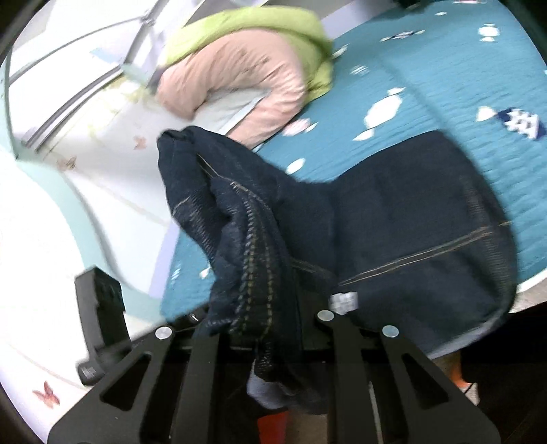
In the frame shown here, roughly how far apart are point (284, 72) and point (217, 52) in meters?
0.22

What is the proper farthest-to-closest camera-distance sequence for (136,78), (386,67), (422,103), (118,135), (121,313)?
(136,78)
(118,135)
(386,67)
(422,103)
(121,313)

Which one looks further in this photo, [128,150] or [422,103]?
[128,150]

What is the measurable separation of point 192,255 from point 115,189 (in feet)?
1.56

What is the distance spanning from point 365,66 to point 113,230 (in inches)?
41.23

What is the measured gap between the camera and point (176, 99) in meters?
0.61

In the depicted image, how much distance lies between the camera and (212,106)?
628 millimetres

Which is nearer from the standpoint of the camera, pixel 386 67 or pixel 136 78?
pixel 386 67

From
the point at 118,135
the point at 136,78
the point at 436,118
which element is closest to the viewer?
the point at 436,118

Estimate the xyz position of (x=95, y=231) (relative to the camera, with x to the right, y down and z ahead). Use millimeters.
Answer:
(-663, 32, 580)

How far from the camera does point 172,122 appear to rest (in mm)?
1028

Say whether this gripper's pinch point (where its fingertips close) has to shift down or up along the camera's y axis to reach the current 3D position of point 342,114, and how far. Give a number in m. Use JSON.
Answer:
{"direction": "up", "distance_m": 0.291}

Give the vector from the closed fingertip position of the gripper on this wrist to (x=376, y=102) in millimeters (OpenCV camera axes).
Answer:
(219, -294, 228)

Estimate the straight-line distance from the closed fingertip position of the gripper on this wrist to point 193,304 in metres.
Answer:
0.47

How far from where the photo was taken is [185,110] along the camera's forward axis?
68.3 centimetres

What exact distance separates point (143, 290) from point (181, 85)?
762 mm

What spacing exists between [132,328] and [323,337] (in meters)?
0.80

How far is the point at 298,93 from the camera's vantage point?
0.50 metres

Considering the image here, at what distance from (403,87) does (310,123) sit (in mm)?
271

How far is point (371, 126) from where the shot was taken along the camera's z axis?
34.2 cm

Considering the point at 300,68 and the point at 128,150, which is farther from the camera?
the point at 128,150

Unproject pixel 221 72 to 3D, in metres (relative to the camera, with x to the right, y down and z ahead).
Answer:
(-0.158, -0.456, 0.503)

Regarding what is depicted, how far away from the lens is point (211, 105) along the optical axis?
630 millimetres

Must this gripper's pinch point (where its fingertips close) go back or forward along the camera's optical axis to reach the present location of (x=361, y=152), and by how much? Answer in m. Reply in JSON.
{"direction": "forward", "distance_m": 0.205}

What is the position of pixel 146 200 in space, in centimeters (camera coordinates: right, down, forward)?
(-55.5, -9.8, 79.9)

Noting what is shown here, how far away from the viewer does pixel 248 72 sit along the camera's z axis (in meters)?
0.49

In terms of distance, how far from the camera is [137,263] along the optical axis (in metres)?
0.69
